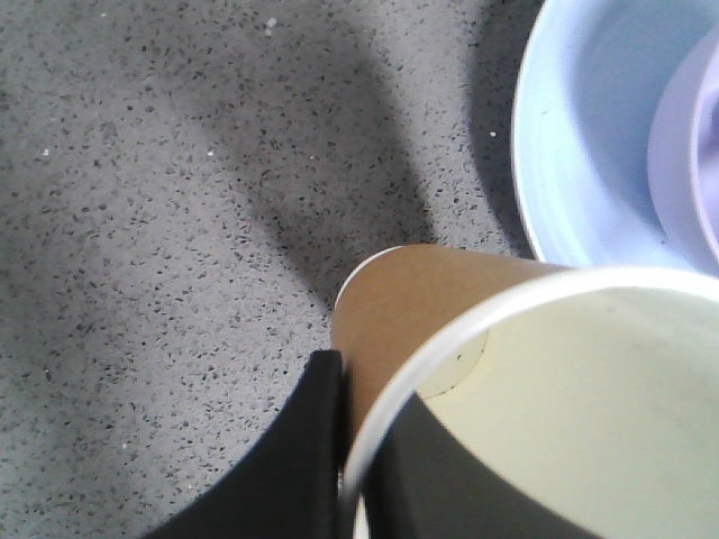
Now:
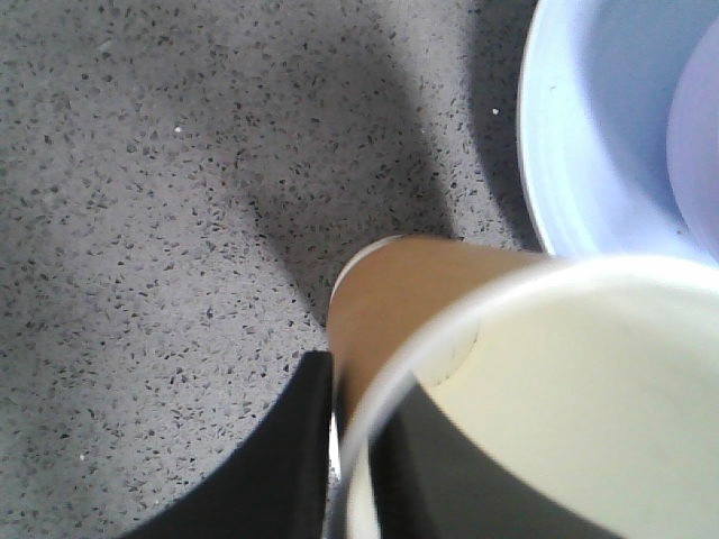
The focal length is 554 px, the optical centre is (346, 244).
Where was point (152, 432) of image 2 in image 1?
[186, 424]
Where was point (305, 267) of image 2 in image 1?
[322, 275]
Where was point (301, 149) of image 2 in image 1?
[318, 169]
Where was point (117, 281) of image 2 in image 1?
[156, 288]
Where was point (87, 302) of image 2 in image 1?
[130, 307]
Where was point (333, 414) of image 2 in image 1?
moved
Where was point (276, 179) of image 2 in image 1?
[296, 196]
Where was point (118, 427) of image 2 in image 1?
[156, 419]
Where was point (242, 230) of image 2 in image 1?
[266, 242]
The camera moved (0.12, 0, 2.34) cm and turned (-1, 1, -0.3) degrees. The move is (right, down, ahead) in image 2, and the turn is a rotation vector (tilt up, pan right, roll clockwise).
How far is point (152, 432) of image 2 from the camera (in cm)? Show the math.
Same point in image 1: (186, 424)
Lens distortion: small
Corrected for the turn = (186, 424) rotated by (1, -1, 0.3) degrees = (175, 413)
Parallax in x = 175 - 152 = 23 px
Pixels from centre = 175 - 346 = -171 px
Depth = (focal length * move right - pixels from centre * move ahead) / parallax = (554 * 0.12 - (-171) * 2.34) / 23 = (66.48 - (-400.14)) / 23 = 466.62 / 23 = 20.3 cm
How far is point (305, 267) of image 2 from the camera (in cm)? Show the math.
Same point in image 1: (322, 275)
Lens distortion: small
Corrected for the turn = (322, 275) rotated by (1, -1, 0.3) degrees = (312, 265)
Parallax in x = 312 - 305 = 7 px, too small to triangulate
Estimated depth: about 20.7 cm
